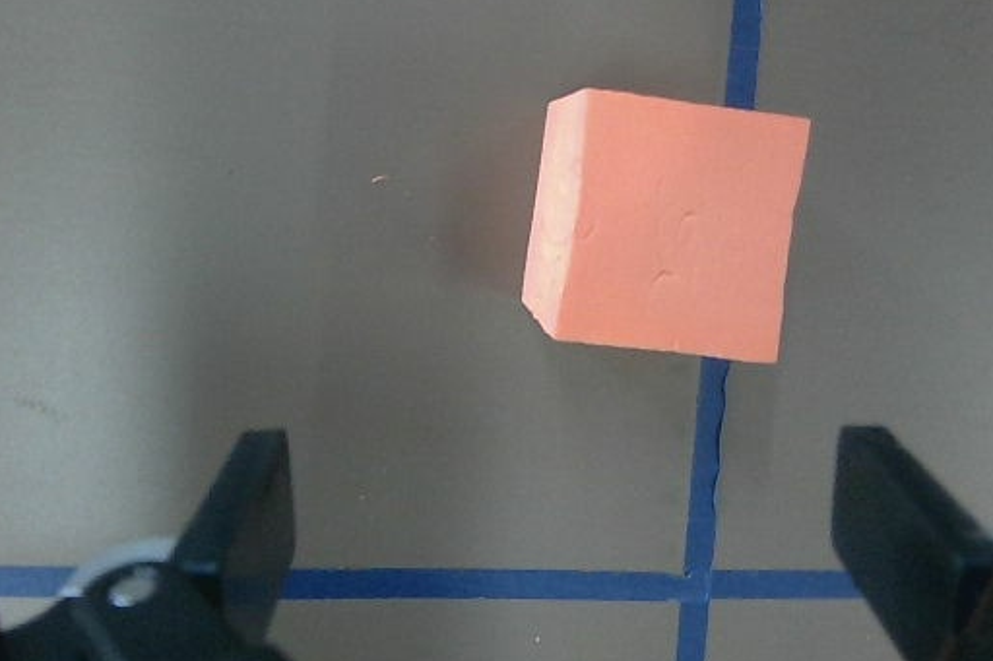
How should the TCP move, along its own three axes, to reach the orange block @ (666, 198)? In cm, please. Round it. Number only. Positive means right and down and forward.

3, -3, 7

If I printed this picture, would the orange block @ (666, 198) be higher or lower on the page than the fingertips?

higher

